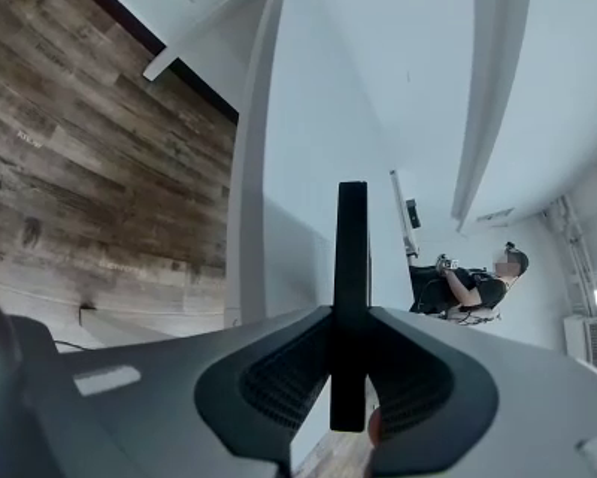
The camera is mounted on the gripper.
Q1. How far away from the viewer does the point at (417, 79) sit in mm? Number only.
A1. 795

Q2. Which one's nearer, the point at (475, 47) or the point at (417, 96)?
A2. point at (475, 47)

Q3. Estimate the camera's range to the point at (175, 326). In mm, please. Number only.
A3. 829

